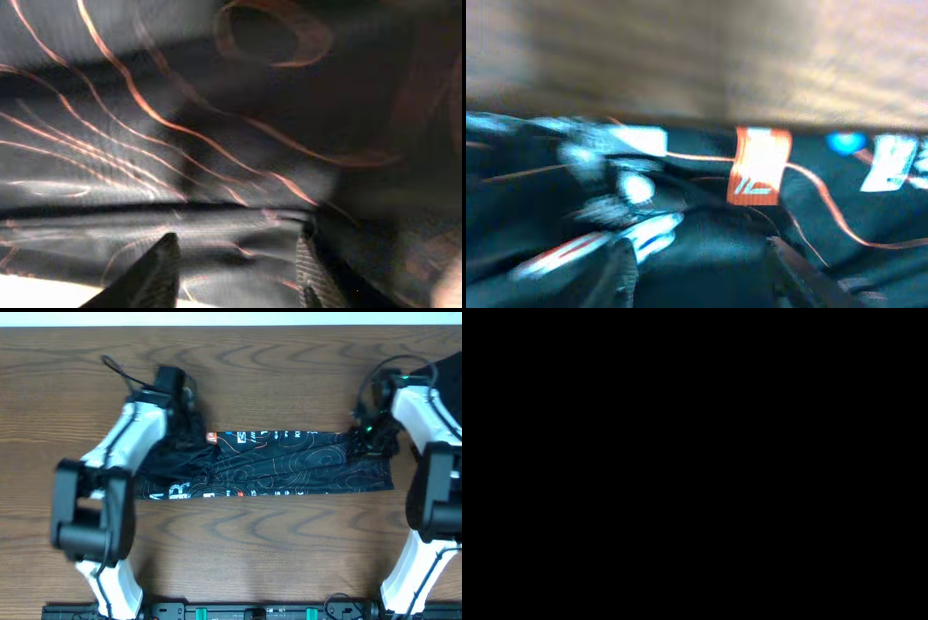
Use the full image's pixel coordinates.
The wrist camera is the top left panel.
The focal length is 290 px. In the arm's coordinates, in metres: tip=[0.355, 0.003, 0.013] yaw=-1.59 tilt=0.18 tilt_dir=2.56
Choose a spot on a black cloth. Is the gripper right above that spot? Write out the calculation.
Black cloth: pixel (220, 125)
Spot straight below the gripper: (240, 216)
Offset right in the picture ≈ -0.008 m
Offset up in the picture ≈ 0.036 m
Picture right, in the arm's axes = (cos(yaw), sin(yaw)) = (cos(-1.59), sin(-1.59)) = (-0.019, -1.000)
Picture up, in the arm's axes = (-sin(yaw), cos(yaw)) = (1.000, -0.019)
Move = offset right × picture right + offset up × picture up = -0.008 × (-0.019, -1.000) + 0.036 × (1.000, -0.019) = (0.036, 0.007) m
Target = tip + move = (0.355, 0.003) + (0.036, 0.007) = (0.391, 0.010) m
Distance to move = √(0.036² + 0.007²) = 0.037 m
Lined up (within 0.02 m)? 0.037 ≥ 0.02, so no
